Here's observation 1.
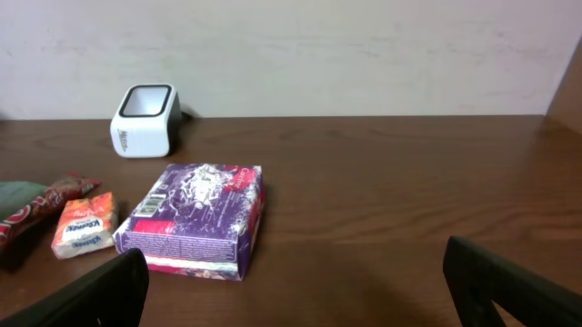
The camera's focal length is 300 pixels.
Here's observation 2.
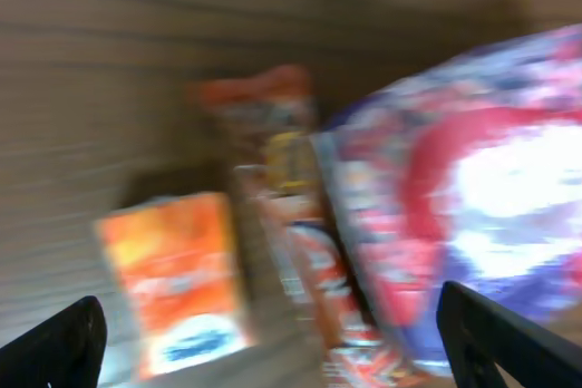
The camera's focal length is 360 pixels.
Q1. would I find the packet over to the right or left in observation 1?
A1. left

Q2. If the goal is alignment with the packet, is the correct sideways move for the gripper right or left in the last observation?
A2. right

